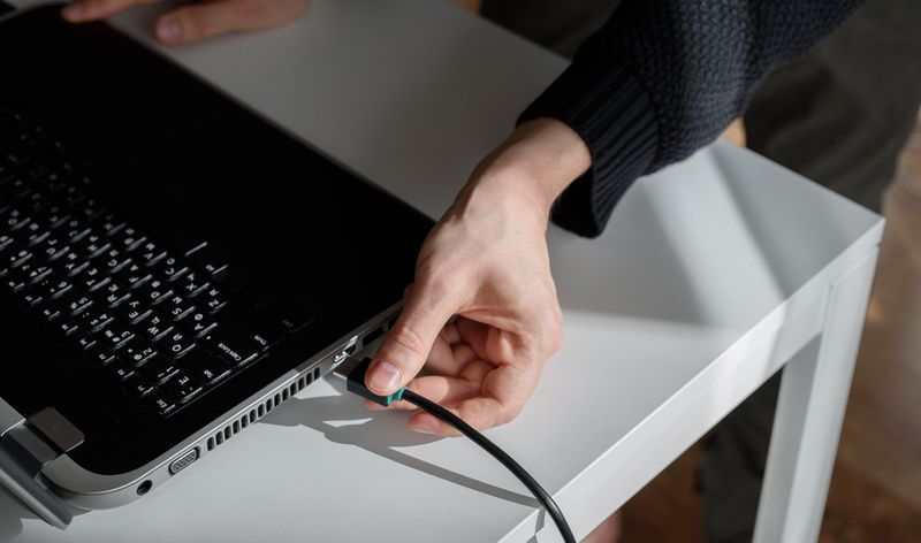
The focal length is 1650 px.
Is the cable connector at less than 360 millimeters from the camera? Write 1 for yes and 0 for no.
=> 0
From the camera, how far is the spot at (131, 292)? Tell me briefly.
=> Roughly 822 millimeters.
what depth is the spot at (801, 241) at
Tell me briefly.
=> 905 millimeters from the camera.
